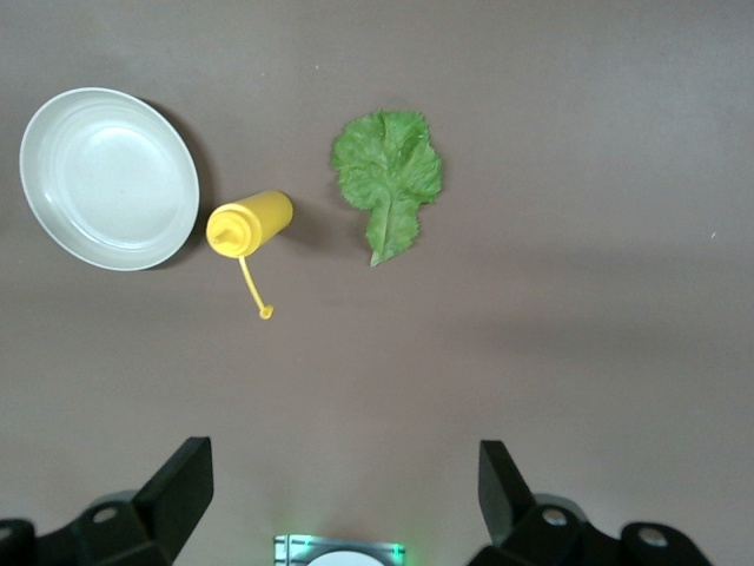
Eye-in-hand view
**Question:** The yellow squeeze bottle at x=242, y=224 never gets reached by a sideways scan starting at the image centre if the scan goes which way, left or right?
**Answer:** right

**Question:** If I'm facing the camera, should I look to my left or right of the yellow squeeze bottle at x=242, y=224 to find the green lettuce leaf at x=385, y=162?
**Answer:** left

